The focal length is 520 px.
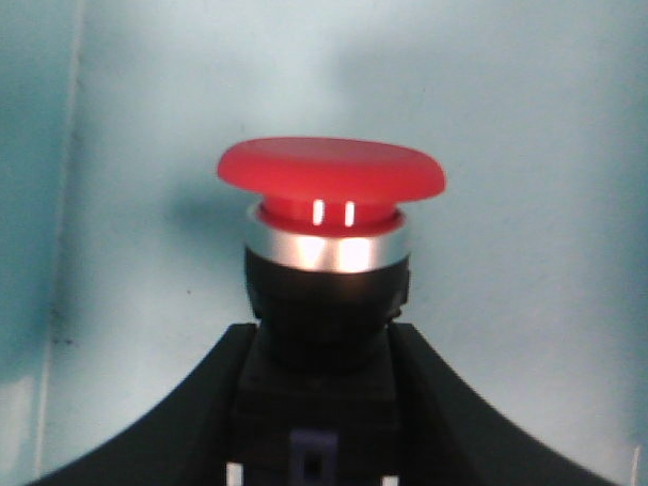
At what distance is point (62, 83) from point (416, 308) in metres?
0.130

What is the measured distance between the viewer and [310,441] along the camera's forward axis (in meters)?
0.089

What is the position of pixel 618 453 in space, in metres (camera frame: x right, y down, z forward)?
(0.100, 0.071, 0.182)

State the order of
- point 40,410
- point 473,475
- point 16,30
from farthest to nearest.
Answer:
point 40,410
point 16,30
point 473,475

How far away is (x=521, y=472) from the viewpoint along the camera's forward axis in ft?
0.210

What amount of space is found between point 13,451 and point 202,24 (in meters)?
0.136

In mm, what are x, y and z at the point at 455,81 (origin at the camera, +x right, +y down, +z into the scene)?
(43, -53, 173)

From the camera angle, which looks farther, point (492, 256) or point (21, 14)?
point (492, 256)

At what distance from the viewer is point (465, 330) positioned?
17.9 cm

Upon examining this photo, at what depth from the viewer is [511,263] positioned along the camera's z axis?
0.582 ft

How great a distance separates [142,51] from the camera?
0.167 metres

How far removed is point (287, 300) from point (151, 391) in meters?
0.102

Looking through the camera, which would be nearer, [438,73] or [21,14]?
[21,14]

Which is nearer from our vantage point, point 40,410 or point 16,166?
point 16,166

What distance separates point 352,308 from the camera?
95mm

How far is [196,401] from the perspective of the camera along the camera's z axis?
8.1 cm

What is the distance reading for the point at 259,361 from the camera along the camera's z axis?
94 mm

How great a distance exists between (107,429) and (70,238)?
2.56 inches

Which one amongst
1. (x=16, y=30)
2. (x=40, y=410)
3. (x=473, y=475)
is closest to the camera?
(x=473, y=475)

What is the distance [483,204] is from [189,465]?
13.7cm

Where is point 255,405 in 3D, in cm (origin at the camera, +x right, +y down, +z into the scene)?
(-1.1, 2.6, 8.4)

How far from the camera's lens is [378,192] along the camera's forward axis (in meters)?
0.096
